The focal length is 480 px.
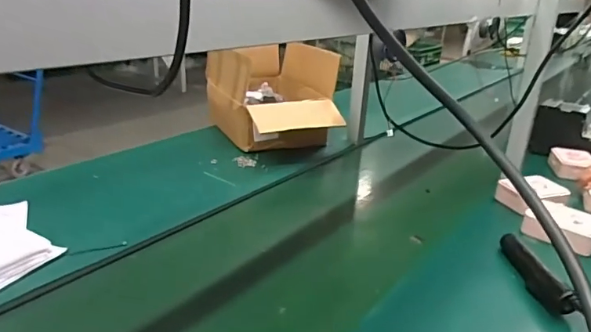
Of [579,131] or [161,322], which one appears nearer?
[161,322]

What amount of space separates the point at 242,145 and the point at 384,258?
0.536 m

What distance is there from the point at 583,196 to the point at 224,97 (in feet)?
2.979

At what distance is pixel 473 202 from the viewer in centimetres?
107.6

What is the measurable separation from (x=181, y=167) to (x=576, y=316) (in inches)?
33.51

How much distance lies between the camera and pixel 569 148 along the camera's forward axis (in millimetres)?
1282

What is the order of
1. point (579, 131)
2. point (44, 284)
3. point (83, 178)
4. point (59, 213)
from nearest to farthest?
point (44, 284), point (59, 213), point (83, 178), point (579, 131)

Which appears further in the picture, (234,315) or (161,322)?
(234,315)

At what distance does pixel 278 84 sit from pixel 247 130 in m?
0.410

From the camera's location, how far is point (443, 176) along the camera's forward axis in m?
1.279

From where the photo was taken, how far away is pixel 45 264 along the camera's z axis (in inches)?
29.85

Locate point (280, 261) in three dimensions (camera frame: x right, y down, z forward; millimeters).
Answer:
(-27, 167, 839)

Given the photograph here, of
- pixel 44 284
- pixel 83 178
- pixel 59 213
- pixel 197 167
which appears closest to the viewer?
pixel 44 284

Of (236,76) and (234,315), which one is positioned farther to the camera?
(236,76)

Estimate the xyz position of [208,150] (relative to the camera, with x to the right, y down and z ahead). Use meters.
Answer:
(-0.226, -0.040, 1.255)

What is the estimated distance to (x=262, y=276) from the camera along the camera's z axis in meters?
0.814

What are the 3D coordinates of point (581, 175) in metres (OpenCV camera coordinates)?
(0.661, 0.023, 1.111)

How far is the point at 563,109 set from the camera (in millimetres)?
1322

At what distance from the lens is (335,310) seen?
840 mm

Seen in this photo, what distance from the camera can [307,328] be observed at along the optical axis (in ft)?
2.695

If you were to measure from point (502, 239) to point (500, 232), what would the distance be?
41 millimetres

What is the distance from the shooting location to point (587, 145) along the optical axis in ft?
4.243

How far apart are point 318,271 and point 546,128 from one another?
0.871 meters
